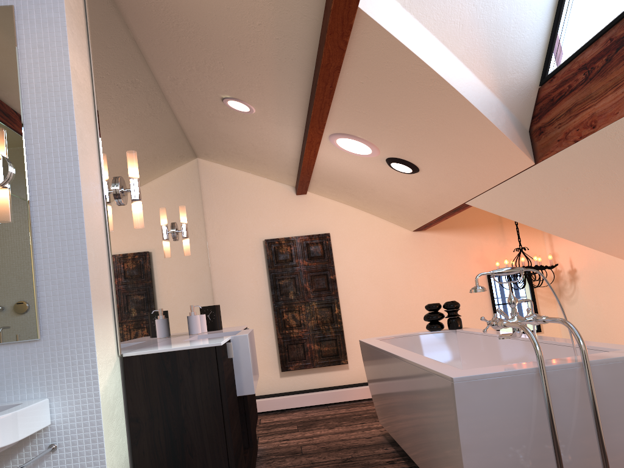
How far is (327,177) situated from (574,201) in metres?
2.24

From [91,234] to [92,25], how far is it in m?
0.94

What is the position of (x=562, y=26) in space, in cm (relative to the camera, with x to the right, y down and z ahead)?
(118, -107, 253)

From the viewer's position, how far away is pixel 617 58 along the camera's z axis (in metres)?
2.15

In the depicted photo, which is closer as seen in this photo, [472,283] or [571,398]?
[571,398]

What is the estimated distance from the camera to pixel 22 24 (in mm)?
1892

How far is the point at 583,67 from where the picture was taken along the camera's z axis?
238cm

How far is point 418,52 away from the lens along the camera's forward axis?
2322 mm

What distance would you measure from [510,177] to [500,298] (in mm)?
2526

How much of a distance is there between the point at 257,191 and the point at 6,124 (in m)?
3.60

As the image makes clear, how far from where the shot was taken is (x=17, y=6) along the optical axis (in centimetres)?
190

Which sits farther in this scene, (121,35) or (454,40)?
(121,35)

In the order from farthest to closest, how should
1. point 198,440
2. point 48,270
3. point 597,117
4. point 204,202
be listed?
point 204,202 → point 597,117 → point 198,440 → point 48,270

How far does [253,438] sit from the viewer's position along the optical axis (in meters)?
3.15

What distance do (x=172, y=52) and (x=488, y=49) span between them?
171 cm

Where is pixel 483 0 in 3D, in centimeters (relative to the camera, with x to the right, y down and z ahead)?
(76, -113, 241)

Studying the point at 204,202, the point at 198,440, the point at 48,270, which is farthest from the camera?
the point at 204,202

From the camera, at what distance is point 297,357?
16.9ft

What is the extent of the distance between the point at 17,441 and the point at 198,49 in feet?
7.00

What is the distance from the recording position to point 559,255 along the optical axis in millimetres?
5271

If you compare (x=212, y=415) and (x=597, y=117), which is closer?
(x=212, y=415)

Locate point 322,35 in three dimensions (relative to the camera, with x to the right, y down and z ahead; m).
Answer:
(0.04, -0.96, 2.35)

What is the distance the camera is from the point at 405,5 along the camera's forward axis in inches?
90.9
